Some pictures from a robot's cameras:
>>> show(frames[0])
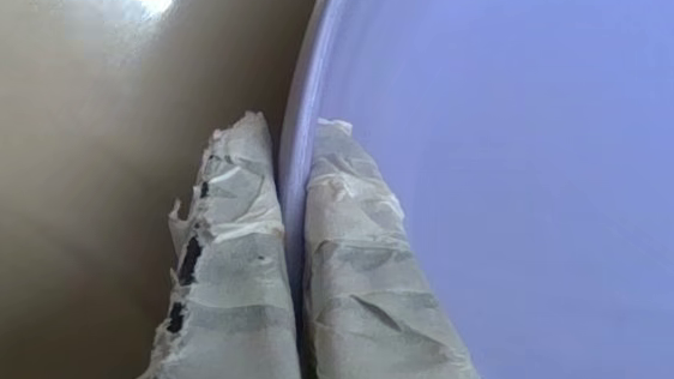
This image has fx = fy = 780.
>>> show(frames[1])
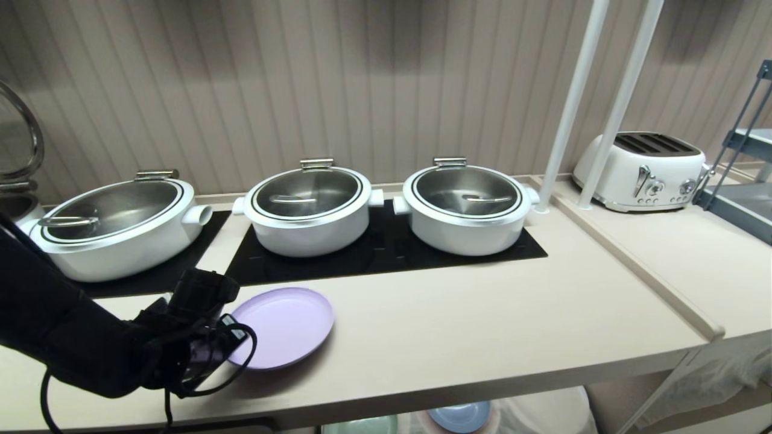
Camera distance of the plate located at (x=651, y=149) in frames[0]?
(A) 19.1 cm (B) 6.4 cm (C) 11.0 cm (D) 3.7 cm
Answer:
A
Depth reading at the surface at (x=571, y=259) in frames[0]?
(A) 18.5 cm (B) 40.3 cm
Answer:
A
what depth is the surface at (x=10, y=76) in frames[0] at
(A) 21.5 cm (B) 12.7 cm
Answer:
B
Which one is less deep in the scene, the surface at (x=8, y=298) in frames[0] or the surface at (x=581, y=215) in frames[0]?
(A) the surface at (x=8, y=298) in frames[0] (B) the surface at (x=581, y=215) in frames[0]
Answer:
A
